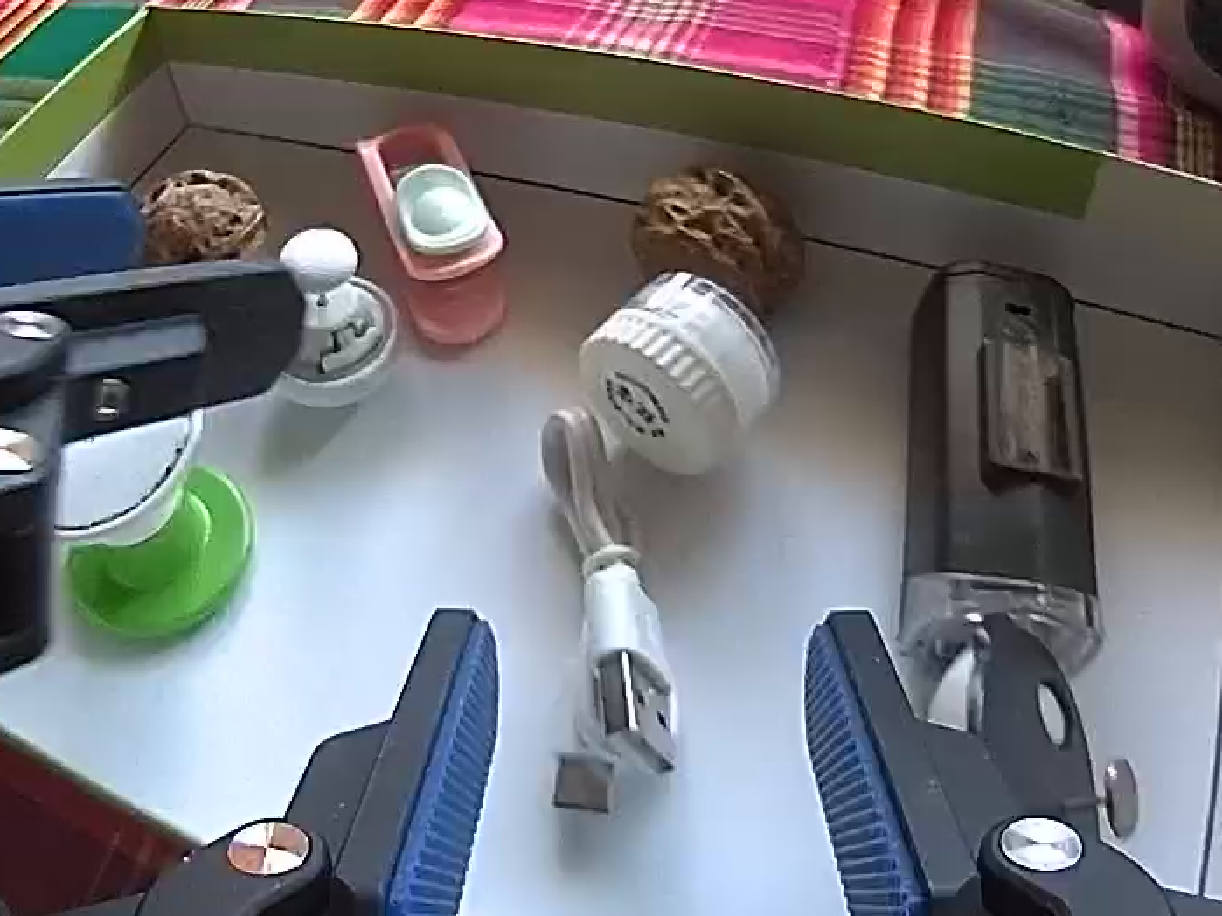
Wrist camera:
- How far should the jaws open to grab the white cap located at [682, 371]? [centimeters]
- 2.9 cm
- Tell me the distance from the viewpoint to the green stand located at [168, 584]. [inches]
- 6.1 in
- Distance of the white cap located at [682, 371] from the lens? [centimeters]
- 15.3 cm
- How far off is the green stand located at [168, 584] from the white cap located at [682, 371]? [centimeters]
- 8.6 cm
